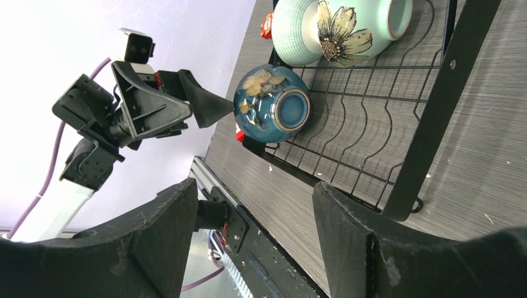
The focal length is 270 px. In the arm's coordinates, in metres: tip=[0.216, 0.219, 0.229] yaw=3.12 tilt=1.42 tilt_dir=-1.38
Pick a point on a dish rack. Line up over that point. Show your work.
Dish rack: pixel (365, 146)
Where the gripper would land: (435, 224)
Error right in the image ≈ -0.056 m
Error up in the image ≈ 0.108 m
Image right, in the arm's axes = (cos(yaw), sin(yaw)) = (cos(3.12), sin(3.12)) = (-1.000, 0.022)
Image up, in the arm's axes = (-sin(yaw), cos(yaw)) = (-0.022, -1.000)
Move = error right × image right + error up × image up = -0.056 × (-1.000, 0.022) + 0.108 × (-0.022, -1.000) = (0.054, -0.109) m
Goal = tip + move = (0.216, 0.219) + (0.054, -0.109) = (0.270, 0.110) m
Length of the move = √(0.054² + (-0.109)²) = 0.122 m
Lined up before the move (within 0.02 m)? 0.122 ≥ 0.02, so no
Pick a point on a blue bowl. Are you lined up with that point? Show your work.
Blue bowl: pixel (271, 99)
Where the gripper would land: (435, 224)
Error right in the image ≈ -0.114 m
Error up in the image ≈ 0.170 m
Image right, in the arm's axes = (cos(yaw), sin(yaw)) = (cos(3.12), sin(3.12)) = (-1.000, 0.022)
Image up, in the arm's axes = (-sin(yaw), cos(yaw)) = (-0.022, -1.000)
Move = error right × image right + error up × image up = -0.114 × (-1.000, 0.022) + 0.170 × (-0.022, -1.000) = (0.110, -0.173) m
Goal = tip + move = (0.216, 0.219) + (0.110, -0.173) = (0.326, 0.046) m
Length of the move = √(0.110² + (-0.173)²) = 0.205 m
Lined up (within 0.02 m)? 0.205 ≥ 0.02, so no
